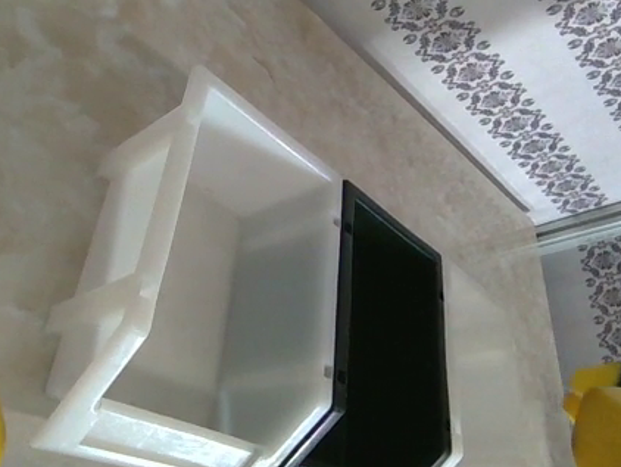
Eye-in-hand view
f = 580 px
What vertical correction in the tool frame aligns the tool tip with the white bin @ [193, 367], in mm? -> Down by 155 mm.
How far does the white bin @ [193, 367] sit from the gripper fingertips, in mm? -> 246 mm.
